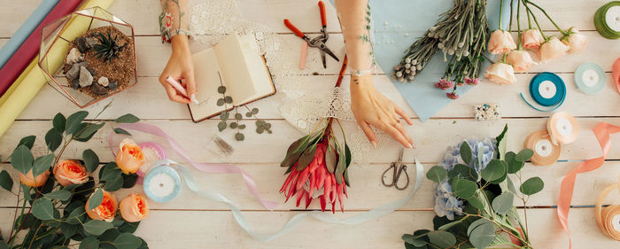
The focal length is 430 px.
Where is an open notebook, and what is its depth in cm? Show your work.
Location: (229, 74)
Edges: (189, 112), (258, 50)
Apparent size = √((258 − 189)² + (112 − 50)²) = 93 px
Real size ≈ 18.8 cm
Depth = focal length × real size / apparent size = 430 × 18.8 / 93 = 86.9 cm
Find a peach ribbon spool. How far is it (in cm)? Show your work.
Location: (542, 148)
Edges: (531, 133), (553, 163)
Apparent size = √((553 − 531)² + (163 − 133)²) = 37 px
Real size ≈ 7.6 cm
Depth = focal length × real size / apparent size = 430 × 7.6 / 37 = 88.3 cm
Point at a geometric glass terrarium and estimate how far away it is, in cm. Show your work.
Location: (89, 56)
Edges: (39, 51), (135, 59)
Apparent size = √((135 − 39)² + (59 − 51)²) = 96 px
Real size ≈ 19.4 cm
Depth = focal length × real size / apparent size = 430 × 19.4 / 96 = 86.9 cm
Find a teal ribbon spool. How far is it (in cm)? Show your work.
Location: (546, 91)
Edges: (530, 105), (561, 80)
Apparent size = √((561 − 530)² + (105 − 80)²) = 40 px
Real size ≈ 8.5 cm
Depth = focal length × real size / apparent size = 430 × 8.5 / 40 = 91.4 cm
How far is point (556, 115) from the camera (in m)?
0.89
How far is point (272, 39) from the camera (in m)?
0.92
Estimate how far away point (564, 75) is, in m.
0.91
